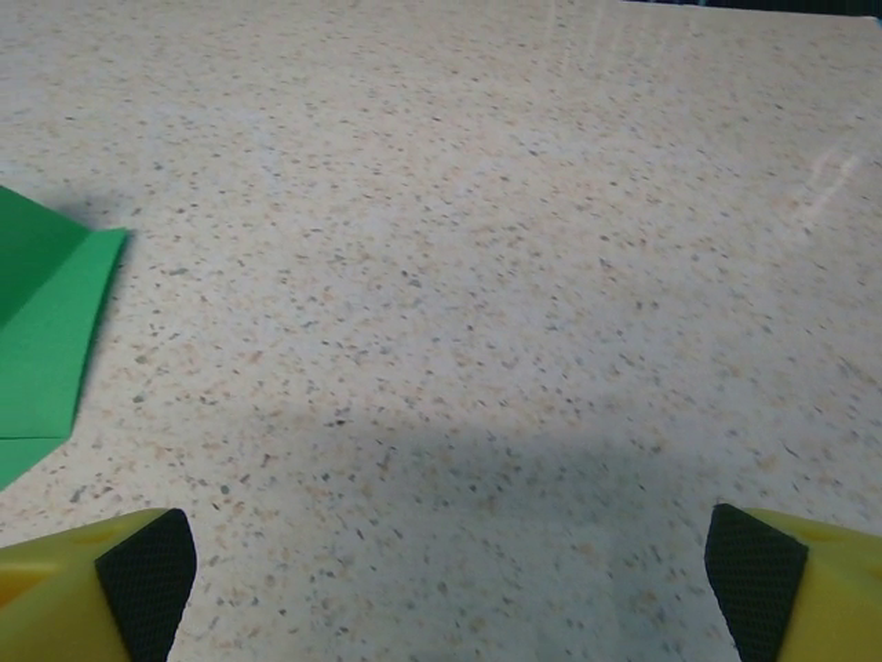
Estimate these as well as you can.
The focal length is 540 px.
TCP to the green paper seen at [57, 262] along tool axis (meters)	0.145
the green paper seen at [57, 262] left or right of hand	left
the green paper seen at [57, 262] up/down offset (gripper frame) (meters)	0.001 up
